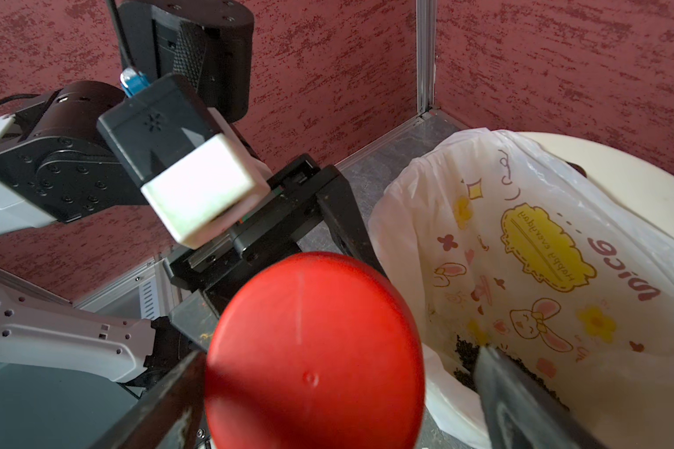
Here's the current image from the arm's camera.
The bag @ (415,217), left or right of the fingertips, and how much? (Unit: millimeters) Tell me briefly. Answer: From here, 77 mm right.
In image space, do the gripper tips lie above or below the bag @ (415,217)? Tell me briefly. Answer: In the image, the gripper tips are below the bag @ (415,217).
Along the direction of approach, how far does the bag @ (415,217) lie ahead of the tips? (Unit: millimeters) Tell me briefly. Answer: That'd be 209 mm.
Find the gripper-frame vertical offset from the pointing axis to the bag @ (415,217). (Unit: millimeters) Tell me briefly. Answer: You'd move 65 mm down.
